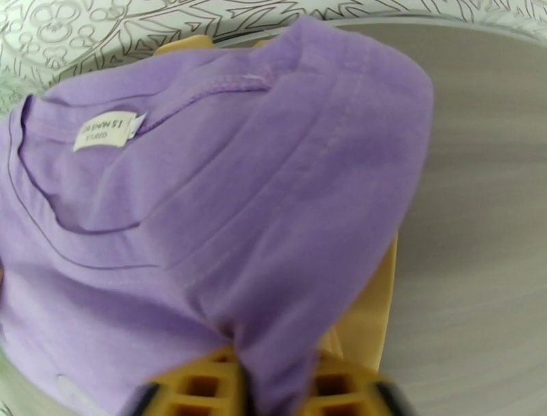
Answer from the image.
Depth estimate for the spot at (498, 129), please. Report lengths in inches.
4.3 in
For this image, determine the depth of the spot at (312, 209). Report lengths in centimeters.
9.7 cm
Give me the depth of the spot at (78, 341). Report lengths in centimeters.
11.5 cm
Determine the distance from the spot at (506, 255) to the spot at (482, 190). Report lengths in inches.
1.4 in
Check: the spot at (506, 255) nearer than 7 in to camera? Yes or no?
yes
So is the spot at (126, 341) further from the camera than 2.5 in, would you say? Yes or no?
yes
